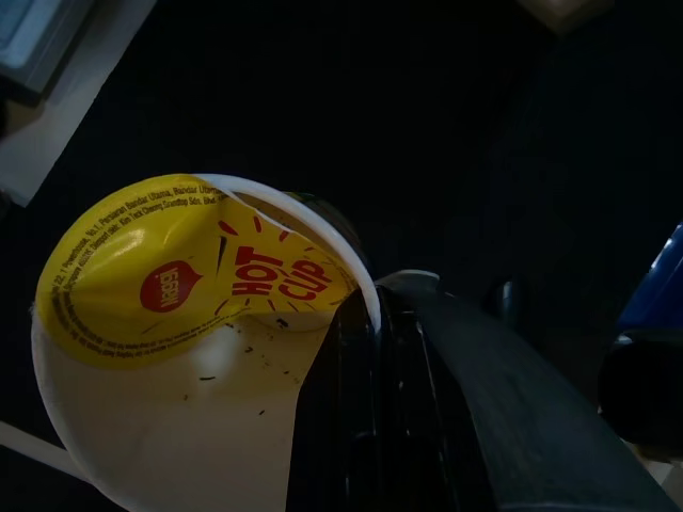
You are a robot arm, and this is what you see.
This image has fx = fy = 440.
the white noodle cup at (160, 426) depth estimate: 122 mm
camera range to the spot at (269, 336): 153 mm
